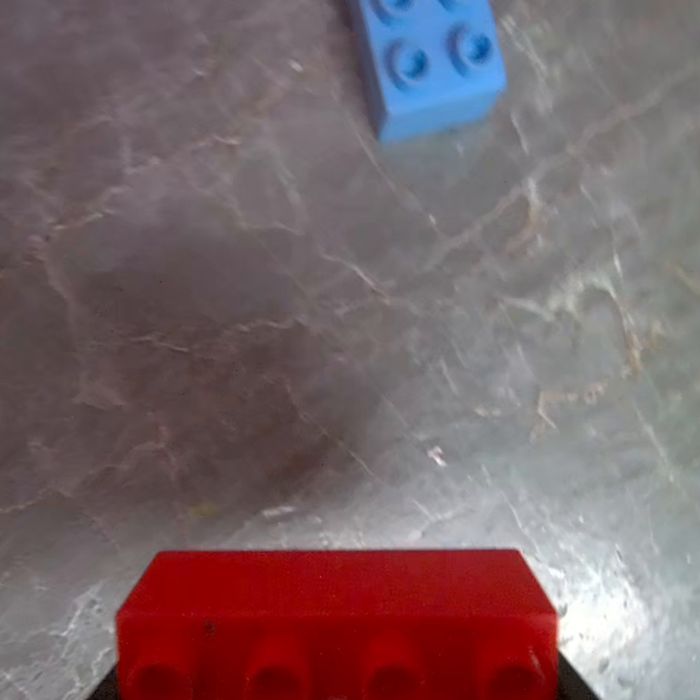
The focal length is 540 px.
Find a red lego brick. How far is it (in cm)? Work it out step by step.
Location: (335, 683)
Edges: (120, 688), (554, 688)
Size in pixels = 554 - 120 = 434 px
True size ≈ 6.1 cm
Distance from the camera = focal length * true size / size in pixels = 540 * 6.1 / 434 = 7.6 cm
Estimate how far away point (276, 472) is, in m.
0.152
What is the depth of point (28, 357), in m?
0.149
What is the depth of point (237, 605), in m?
0.079
